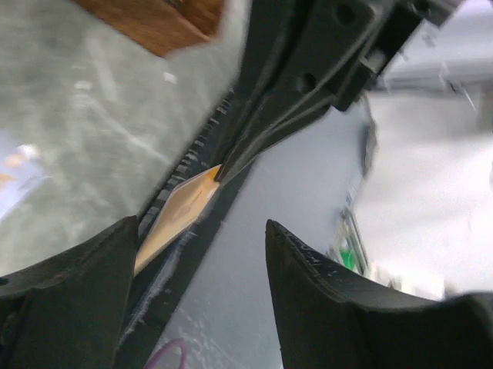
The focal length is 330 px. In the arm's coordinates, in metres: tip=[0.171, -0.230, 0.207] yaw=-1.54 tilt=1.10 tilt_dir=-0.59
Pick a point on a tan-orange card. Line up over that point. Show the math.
Tan-orange card: pixel (187, 201)
Going straight down, the gripper lands at: (32, 194)
Gap right in the image ≈ 0.015 m
Gap up in the image ≈ 0.008 m (as if seen from straight overhead; perspective puts the point's pixel below the landing spot)
Image right, in the arm's axes = (cos(yaw), sin(yaw)) = (cos(-1.54), sin(-1.54)) = (0.031, -1.000)
Image up, in the arm's axes = (-sin(yaw), cos(yaw)) = (1.000, 0.031)
Move = gap right * image right + gap up * image up = 0.015 * (0.031, -1.000) + 0.008 * (1.000, 0.031) = (0.008, -0.015) m
Target = tip + move = (0.171, -0.230) + (0.008, -0.015) = (0.179, -0.245) m
Length of the move = sqrt(0.008^2 + (-0.015)^2) = 0.017 m
Lined up to begin with (within 0.02 m)? 0.017 < 0.02, so yes
